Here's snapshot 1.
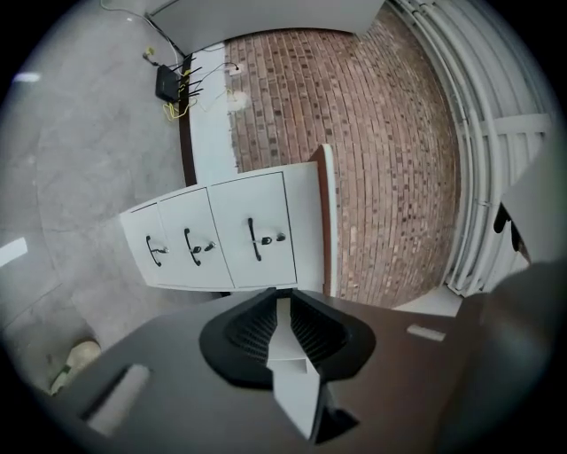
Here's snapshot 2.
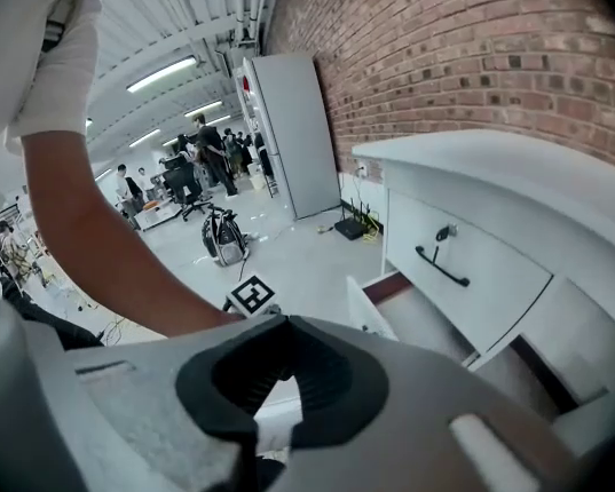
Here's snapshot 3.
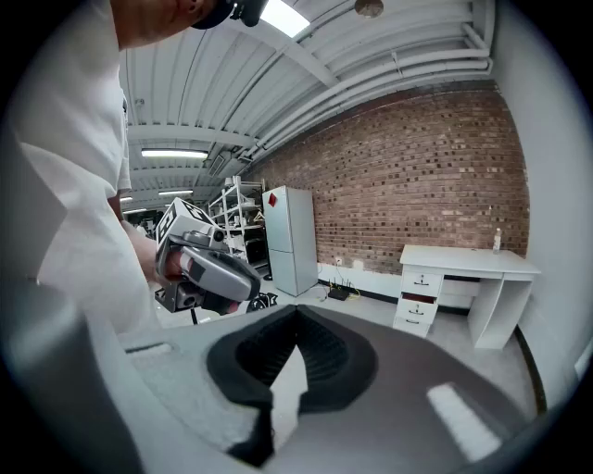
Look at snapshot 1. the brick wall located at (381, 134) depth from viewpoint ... 71.4 centimetres.
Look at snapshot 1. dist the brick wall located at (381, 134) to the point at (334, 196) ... 95.5 centimetres.
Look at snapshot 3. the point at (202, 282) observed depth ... 13.2 centimetres.
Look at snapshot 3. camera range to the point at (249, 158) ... 290.0 centimetres.
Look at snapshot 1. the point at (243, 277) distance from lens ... 36.5 centimetres.
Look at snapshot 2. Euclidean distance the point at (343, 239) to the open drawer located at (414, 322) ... 95.3 centimetres.
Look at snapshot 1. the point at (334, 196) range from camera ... 24.1 centimetres.
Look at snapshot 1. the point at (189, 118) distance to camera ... 65.1 centimetres.
